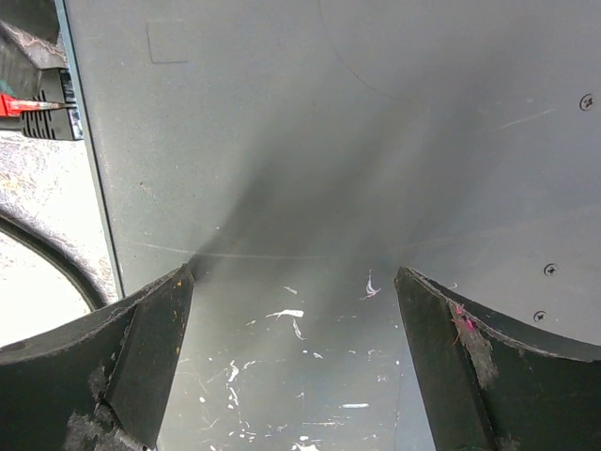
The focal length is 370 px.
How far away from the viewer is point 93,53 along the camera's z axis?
128 mm

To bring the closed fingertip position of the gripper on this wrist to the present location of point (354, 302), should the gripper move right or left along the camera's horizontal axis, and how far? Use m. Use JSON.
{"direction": "right", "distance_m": 0.027}

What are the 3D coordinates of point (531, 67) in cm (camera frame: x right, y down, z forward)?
(8.6, -5.9, 13.4)

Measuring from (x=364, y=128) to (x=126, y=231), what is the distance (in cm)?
10.6

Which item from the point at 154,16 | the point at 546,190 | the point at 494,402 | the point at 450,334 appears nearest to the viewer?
the point at 494,402

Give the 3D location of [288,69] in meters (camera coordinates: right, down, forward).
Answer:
(-0.004, -0.057, 0.133)

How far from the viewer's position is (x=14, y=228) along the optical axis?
0.19 m

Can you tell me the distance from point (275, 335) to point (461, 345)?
0.10 meters

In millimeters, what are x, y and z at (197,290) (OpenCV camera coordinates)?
(-45, 29, 163)

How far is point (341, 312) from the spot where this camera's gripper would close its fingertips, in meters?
0.03

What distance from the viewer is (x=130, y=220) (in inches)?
5.94

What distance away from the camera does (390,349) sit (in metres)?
0.17

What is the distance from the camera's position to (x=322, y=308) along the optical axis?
0.17 m

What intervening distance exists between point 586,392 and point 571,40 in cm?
13.2

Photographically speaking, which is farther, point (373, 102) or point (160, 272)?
point (160, 272)

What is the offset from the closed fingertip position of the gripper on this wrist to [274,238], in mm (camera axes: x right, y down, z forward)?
(-8, -16, 6)

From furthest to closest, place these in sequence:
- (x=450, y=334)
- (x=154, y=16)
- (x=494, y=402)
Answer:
(x=154, y=16)
(x=450, y=334)
(x=494, y=402)

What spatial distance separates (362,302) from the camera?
0.17 m

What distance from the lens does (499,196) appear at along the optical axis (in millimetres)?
151

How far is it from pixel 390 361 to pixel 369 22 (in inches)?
5.79

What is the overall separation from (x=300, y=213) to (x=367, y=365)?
0.08 m

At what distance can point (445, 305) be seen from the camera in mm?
103

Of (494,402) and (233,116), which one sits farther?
(233,116)

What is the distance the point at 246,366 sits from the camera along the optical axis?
17.6 cm

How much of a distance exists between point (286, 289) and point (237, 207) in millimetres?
43

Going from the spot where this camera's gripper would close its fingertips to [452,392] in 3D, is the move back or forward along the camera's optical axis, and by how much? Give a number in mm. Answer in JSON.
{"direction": "back", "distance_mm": 50}

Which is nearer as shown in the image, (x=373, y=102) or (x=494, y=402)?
(x=494, y=402)
